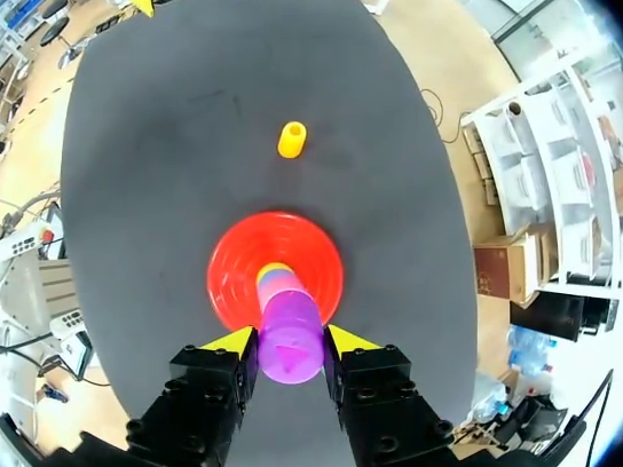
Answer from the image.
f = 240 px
The vector from the surface at (x=120, y=293) to the surface at (x=412, y=58) has a length of 1851mm.
The vector from the surface at (x=103, y=316) to the surface at (x=251, y=202) has a length of 302mm.
The vector from the surface at (x=203, y=339) to the surface at (x=148, y=289) has a length of 105mm.
Between the surface at (x=251, y=202) and the surface at (x=412, y=58), the one more in the foreground is the surface at (x=251, y=202).
The range from the camera to the surface at (x=203, y=339) is 286mm.
